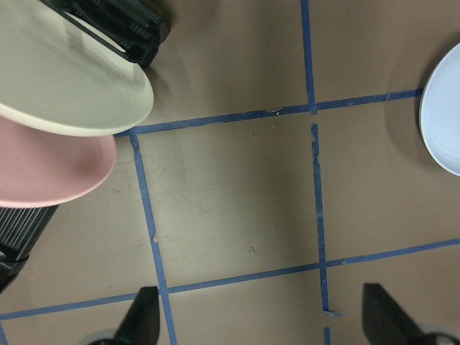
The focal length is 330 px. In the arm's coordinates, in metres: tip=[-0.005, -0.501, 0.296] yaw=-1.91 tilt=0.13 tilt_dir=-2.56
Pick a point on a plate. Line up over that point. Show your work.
Plate: at (66, 85)
Spot straight below the gripper: (219, 174)
Offset right in the image ~ -0.149 m
Offset up in the image ~ 0.114 m
Image right, in the arm's axes = (cos(yaw), sin(yaw)) = (cos(-1.91), sin(-1.91)) = (-0.333, -0.943)
Image up, in the arm's axes = (-sin(yaw), cos(yaw)) = (0.943, -0.333)
Move = offset right * image right + offset up * image up = -0.149 * (-0.333, -0.943) + 0.114 * (0.943, -0.333) = (0.157, 0.103) m
Target = tip + move = (-0.005, -0.501) + (0.157, 0.103) = (0.152, -0.398) m
Length of the move = sqrt(0.157**2 + 0.103**2) = 0.188 m
Lined up already (within 0.02 m)? 0.188 >= 0.02, so no
